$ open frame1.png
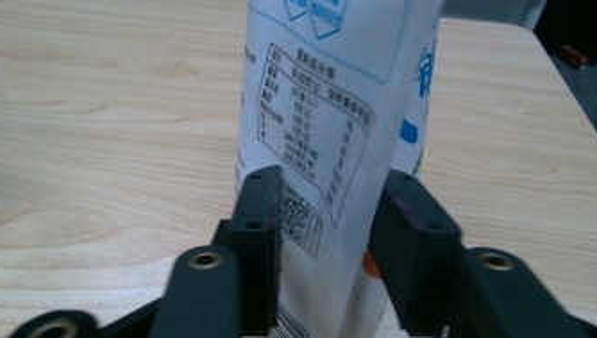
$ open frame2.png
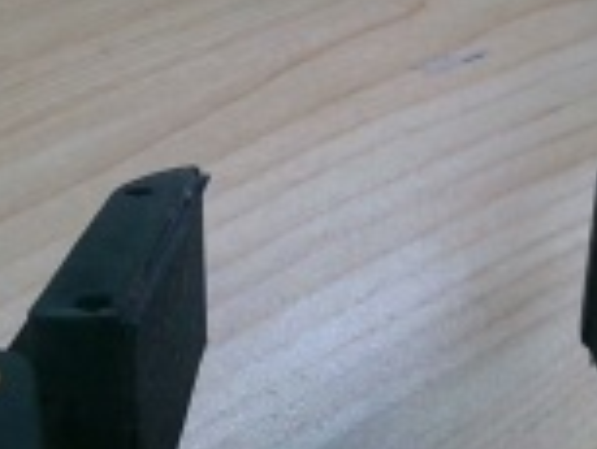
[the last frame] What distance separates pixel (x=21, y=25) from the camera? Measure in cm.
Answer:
18.8 centimeters.
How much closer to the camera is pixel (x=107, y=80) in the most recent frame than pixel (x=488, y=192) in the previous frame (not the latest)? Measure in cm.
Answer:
4.4 centimeters.
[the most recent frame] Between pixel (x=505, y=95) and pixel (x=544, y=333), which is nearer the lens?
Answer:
Pixel (x=544, y=333).
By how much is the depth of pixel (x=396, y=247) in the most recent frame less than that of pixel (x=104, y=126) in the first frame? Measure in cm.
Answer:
10.4 centimeters.
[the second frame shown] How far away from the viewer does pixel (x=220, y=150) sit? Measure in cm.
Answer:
16.7 centimeters.
